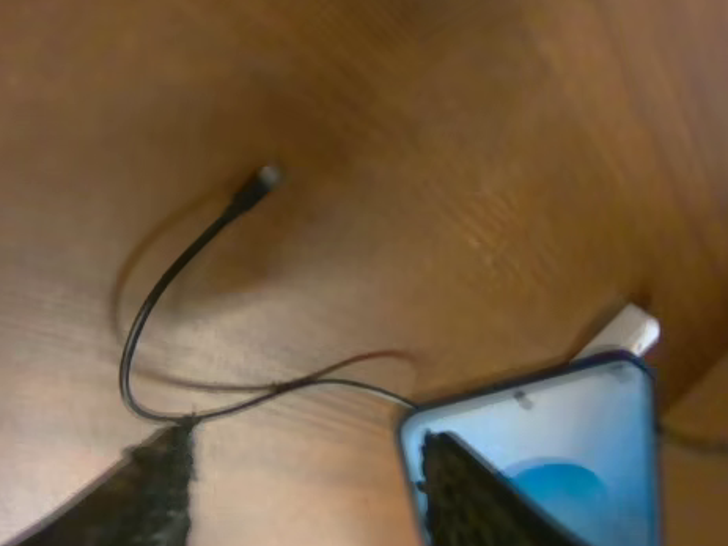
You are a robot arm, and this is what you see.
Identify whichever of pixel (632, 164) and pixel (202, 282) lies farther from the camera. pixel (632, 164)
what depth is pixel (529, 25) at 10.6 inches
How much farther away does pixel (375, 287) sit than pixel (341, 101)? 3.3 inches
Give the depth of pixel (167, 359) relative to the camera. 10.6 inches
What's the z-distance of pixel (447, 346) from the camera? 15.8 inches
